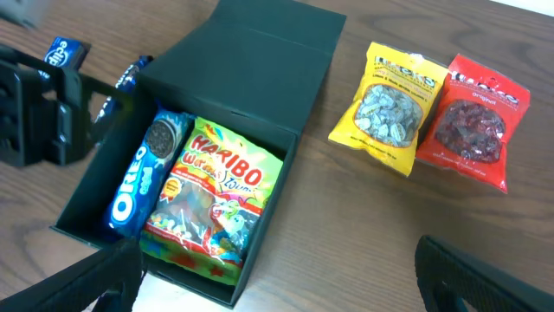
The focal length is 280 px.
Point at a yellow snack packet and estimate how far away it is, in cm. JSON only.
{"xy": [379, 124], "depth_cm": 35.7}
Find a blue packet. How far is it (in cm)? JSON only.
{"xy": [132, 206], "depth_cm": 31.4}
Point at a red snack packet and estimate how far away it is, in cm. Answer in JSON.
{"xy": [483, 105], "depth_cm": 35.7}
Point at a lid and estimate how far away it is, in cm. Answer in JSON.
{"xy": [247, 64], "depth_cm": 36.9}
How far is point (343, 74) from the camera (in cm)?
41.0
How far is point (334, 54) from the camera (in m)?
0.42
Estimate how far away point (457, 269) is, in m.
0.07
